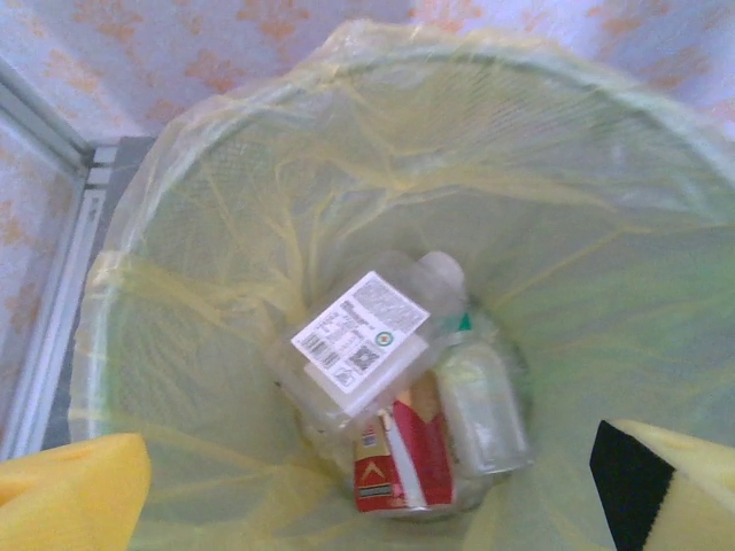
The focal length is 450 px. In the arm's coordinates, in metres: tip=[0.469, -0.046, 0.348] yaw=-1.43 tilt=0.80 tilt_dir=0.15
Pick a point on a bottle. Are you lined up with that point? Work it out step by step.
Bottle: at (381, 330)
Where the gripper would land if lowered straight down: (373, 441)
Offset right in the picture ~ 0.007 m
Offset up in the picture ~ 0.075 m
Picture right, in the arm's axes = (cos(yaw), sin(yaw)) = (cos(-1.43), sin(-1.43)) = (0.140, -0.990)
Picture up, in the arm's axes = (-sin(yaw), cos(yaw)) = (0.990, 0.140)
Move = offset right * picture right + offset up * picture up = 0.007 * (0.140, -0.990) + 0.075 * (0.990, 0.140) = (0.075, 0.004) m
New position = tip + move = (0.469, -0.046) + (0.075, 0.004) = (0.544, -0.042) m
Length of the move = sqrt(0.075**2 + 0.004**2) = 0.075 m
Lined up (within 0.02 m)? 0.075 >= 0.02, so no
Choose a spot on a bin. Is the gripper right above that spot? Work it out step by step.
Bin: at (578, 192)
Where the gripper would land if lowered straight down: (373, 441)
Offset right in the picture ~ 0.103 m
Offset up in the picture ~ 0.116 m
Picture right, in the arm's axes = (cos(yaw), sin(yaw)) = (cos(-1.43), sin(-1.43)) = (0.140, -0.990)
Picture up, in the arm's axes = (-sin(yaw), cos(yaw)) = (0.990, 0.140)
Move = offset right * picture right + offset up * picture up = 0.103 * (0.140, -0.990) + 0.116 * (0.990, 0.140) = (0.129, -0.086) m
New position = tip + move = (0.469, -0.046) + (0.129, -0.086) = (0.598, -0.132) m
Length of the move = sqrt(0.129**2 + (-0.086)**2) = 0.155 m
Lined up (within 0.02 m)? 0.155 >= 0.02, so no
